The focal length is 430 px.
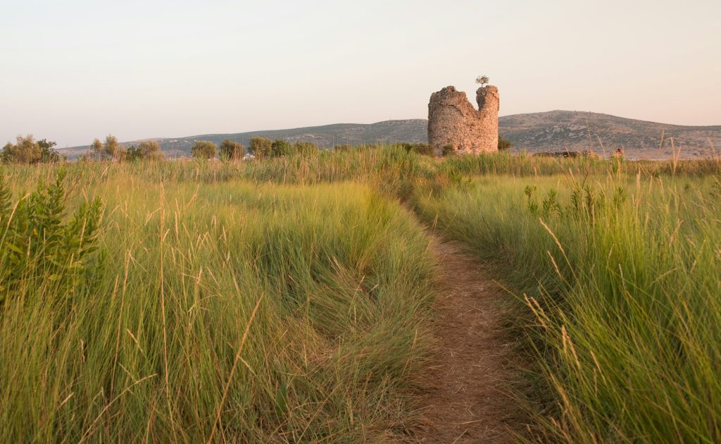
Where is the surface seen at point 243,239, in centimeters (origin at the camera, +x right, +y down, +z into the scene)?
(-87, 13, 322)

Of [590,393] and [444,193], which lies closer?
[590,393]

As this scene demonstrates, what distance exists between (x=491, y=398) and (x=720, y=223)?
1.65m

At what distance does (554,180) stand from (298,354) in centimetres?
698

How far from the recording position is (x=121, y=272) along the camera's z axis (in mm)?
1987

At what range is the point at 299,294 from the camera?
278 centimetres

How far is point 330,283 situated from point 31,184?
3.89 meters

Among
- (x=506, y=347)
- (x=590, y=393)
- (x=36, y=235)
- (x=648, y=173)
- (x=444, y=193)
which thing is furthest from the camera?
(x=444, y=193)

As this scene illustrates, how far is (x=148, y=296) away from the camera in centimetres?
180

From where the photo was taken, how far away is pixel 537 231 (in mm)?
3537

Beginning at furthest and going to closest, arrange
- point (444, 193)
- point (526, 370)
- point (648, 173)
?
point (444, 193)
point (648, 173)
point (526, 370)

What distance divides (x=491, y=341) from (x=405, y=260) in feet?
3.37

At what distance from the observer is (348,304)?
2.74 meters

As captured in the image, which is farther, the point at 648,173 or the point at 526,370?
the point at 648,173

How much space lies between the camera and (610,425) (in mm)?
1242

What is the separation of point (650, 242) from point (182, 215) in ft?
10.1

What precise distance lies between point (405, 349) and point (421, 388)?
0.20 meters

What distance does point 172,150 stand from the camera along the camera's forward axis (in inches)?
351

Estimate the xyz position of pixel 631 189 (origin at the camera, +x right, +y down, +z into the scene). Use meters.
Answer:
(3.16, -0.37, 5.04)

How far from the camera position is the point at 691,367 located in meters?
1.22

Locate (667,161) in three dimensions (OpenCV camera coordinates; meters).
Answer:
(7.65, -1.50, 10.77)

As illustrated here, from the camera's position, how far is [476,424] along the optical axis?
6.00ft
